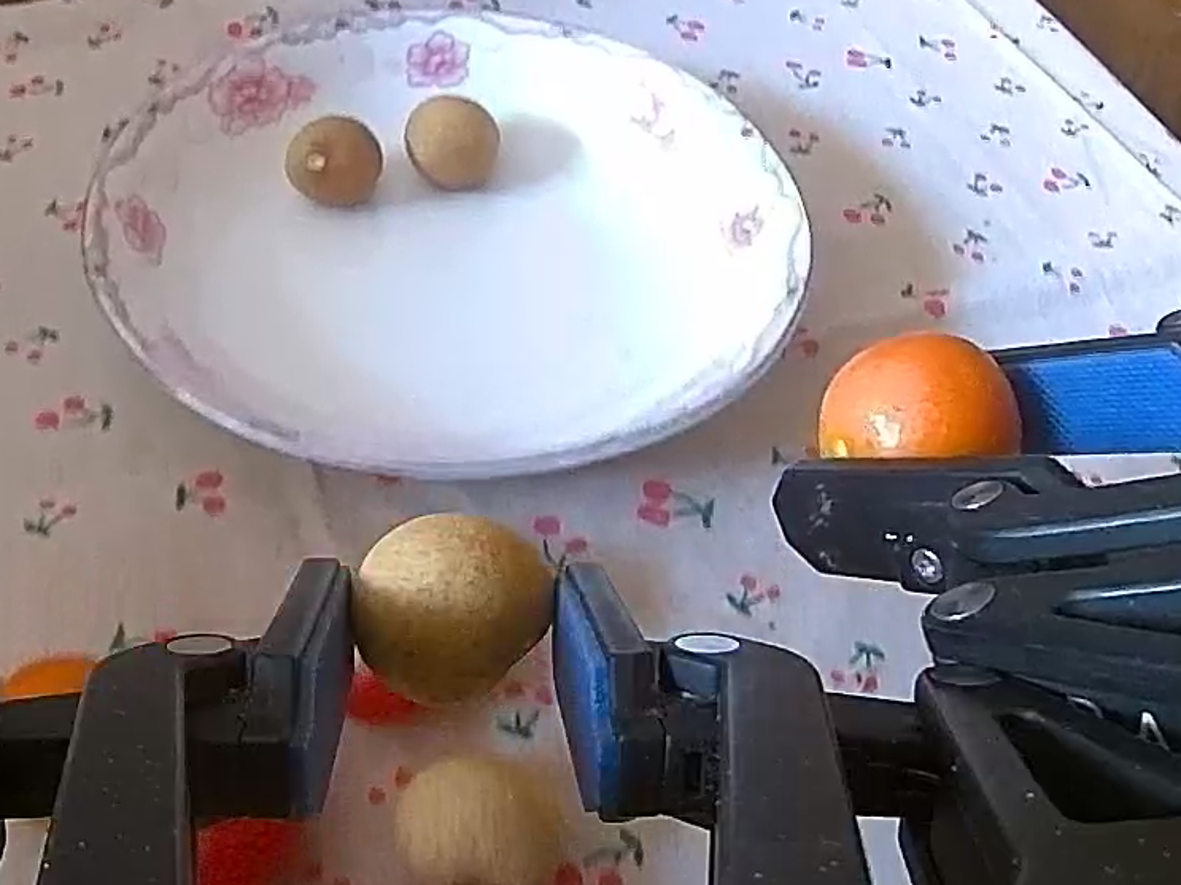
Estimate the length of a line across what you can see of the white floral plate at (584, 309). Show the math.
Real size ≈ 18.0 cm
Edge pixels: (84, 239), (808, 252)
Size in the image = sqrt((808 - 84)^2 + (252 - 239)^2) = 724 px
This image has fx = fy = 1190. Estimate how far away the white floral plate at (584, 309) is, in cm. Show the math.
Depth = focal length * real size / size in the image = 1190 * 18.0 / 724 = 29.6 cm
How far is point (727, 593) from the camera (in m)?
0.26
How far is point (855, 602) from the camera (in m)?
0.26
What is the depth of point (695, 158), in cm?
33.7
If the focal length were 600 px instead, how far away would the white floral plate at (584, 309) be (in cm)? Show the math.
Depth = focal length * real size / size in the image = 600 * 18.0 / 724 = 14.9 cm
